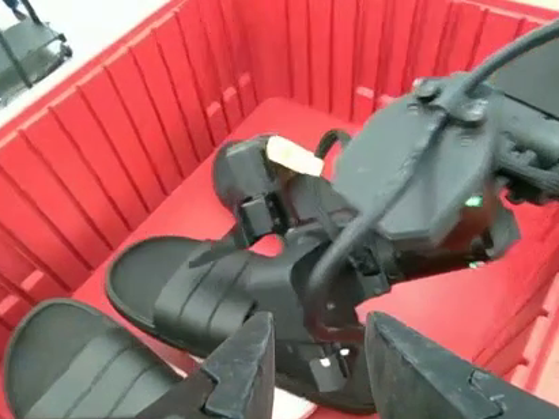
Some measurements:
(1) Along the gripper frame's vertical axis, how far is the black slide located at (83, 373) from where the gripper points? Give it in centimetres.
Solution: 13.3 cm down
(2) For the black slide located at (83, 373), what's the left/right correction for the gripper? Give it in centimetres.
Solution: 14.9 cm left
(3) If we only count the gripper's forward direction, how far is the black slide located at (83, 373) from the fingertips? Give it in centimetres.
Solution: 16.3 cm
